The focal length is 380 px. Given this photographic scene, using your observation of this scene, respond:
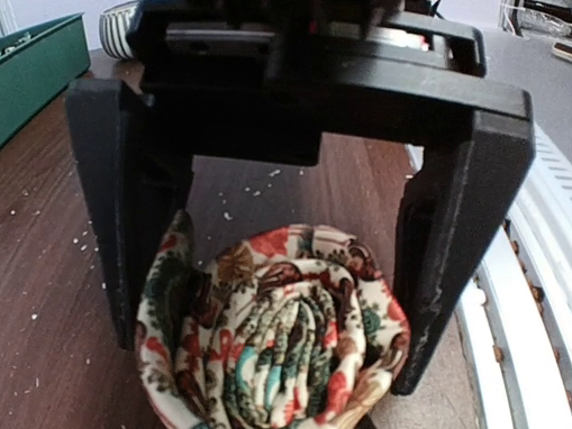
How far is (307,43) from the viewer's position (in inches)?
3.36

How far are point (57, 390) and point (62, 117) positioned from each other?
0.310 metres

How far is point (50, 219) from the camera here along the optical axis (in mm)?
212

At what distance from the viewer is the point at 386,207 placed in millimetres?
204

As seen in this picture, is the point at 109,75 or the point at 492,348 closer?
the point at 492,348

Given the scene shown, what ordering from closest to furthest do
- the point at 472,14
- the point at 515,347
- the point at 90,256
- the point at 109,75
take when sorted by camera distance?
the point at 515,347, the point at 90,256, the point at 109,75, the point at 472,14

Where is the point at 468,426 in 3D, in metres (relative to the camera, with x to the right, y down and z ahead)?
(0.066, 0.076, 0.111)

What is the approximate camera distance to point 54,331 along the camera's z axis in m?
0.148

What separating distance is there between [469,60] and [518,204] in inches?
5.64

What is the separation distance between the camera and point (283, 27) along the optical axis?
8.7 centimetres

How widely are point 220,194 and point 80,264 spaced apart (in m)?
0.091

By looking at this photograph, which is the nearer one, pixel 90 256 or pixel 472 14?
pixel 90 256

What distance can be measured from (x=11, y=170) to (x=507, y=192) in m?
0.347

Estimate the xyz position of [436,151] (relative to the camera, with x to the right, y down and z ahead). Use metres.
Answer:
(0.042, -0.018, 0.099)

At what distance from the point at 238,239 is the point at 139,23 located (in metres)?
0.121

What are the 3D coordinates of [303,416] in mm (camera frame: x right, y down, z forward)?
(4, 39, 66)

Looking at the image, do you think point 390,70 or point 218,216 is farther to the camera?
point 218,216

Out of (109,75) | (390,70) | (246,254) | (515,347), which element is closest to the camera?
(390,70)

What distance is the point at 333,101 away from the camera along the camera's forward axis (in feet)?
0.296

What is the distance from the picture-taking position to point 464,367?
0.129 meters

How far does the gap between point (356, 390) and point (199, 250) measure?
13.3 cm

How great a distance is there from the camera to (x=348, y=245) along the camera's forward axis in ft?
0.343

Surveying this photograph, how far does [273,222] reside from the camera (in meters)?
0.199
